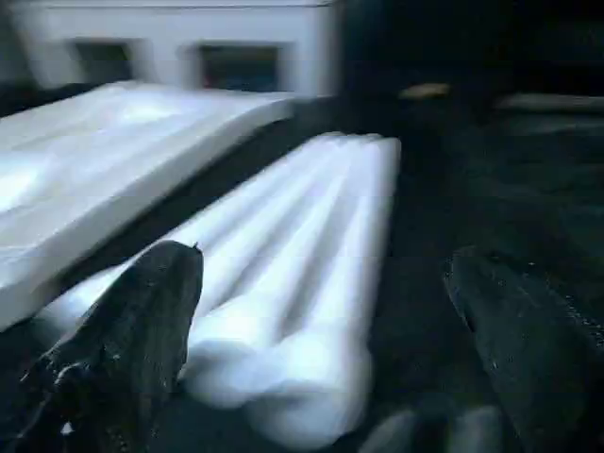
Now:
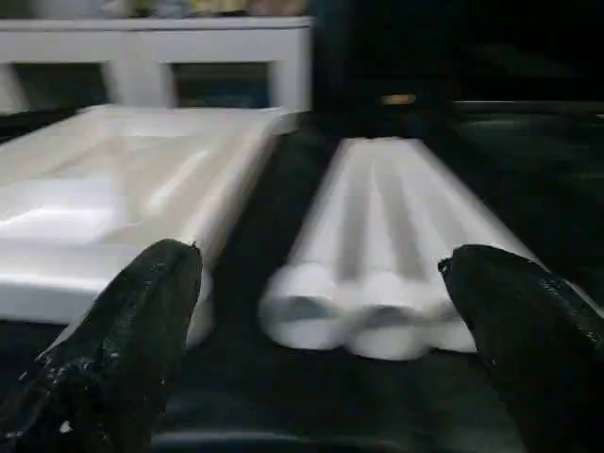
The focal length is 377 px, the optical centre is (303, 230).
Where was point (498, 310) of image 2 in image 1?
on the gripper
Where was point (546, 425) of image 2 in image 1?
on the gripper
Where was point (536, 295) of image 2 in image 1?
on the gripper
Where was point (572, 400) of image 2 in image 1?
on the gripper
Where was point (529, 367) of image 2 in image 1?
on the gripper
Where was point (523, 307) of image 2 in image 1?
on the gripper
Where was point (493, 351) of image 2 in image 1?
on the gripper
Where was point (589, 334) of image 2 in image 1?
on the gripper
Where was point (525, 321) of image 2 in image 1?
on the gripper
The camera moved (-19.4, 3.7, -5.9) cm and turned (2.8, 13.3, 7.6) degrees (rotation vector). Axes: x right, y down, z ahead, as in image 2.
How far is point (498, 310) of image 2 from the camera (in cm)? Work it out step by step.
Same point in image 1: it moves with the camera, so can't triangulate
Depth by eye ≈ 7.7 cm
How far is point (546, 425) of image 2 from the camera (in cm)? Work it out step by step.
Same point in image 1: it moves with the camera, so can't triangulate
Depth by eye ≈ 6.7 cm
